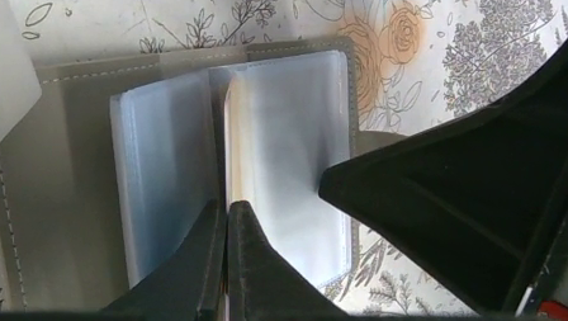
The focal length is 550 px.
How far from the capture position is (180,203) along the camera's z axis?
0.143 meters

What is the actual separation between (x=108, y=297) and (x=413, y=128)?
0.577 feet

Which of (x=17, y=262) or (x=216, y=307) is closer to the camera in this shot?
(x=216, y=307)

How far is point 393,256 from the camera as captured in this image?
283 millimetres

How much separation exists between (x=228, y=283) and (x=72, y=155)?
8.1 centimetres

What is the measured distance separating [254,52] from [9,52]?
11.4 cm

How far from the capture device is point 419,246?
0.190 metres

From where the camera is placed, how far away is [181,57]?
17.3 cm

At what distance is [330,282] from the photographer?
8.91 inches

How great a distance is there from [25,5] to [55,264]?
2.85 inches

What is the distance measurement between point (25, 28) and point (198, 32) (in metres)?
0.057

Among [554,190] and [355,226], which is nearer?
[554,190]

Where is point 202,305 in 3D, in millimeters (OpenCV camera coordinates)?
(-12, 21, 78)

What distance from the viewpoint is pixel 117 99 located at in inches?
4.83

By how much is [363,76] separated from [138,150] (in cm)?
14.3

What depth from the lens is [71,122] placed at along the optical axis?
150 millimetres

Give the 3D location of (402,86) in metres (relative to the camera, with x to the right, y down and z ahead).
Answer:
(0.057, -0.036, 0.269)

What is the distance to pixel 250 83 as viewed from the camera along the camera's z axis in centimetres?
18.3

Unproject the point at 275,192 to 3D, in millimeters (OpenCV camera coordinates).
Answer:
(-3, 11, 199)

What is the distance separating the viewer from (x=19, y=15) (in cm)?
13.6

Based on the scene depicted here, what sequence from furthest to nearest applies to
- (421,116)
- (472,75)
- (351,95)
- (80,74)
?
(472,75), (421,116), (351,95), (80,74)

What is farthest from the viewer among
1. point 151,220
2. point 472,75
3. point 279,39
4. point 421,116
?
point 472,75

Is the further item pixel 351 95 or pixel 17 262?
pixel 351 95
